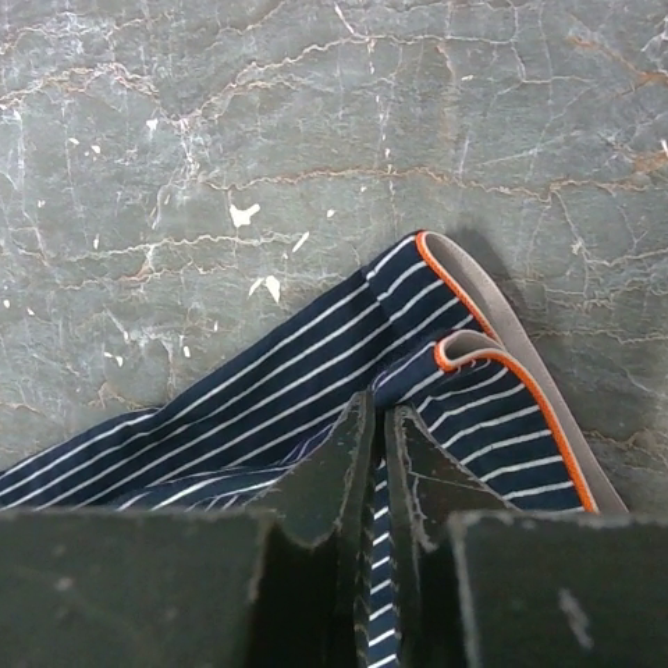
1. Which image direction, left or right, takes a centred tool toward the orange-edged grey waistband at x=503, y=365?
right
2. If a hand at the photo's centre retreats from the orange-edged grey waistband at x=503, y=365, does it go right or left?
left
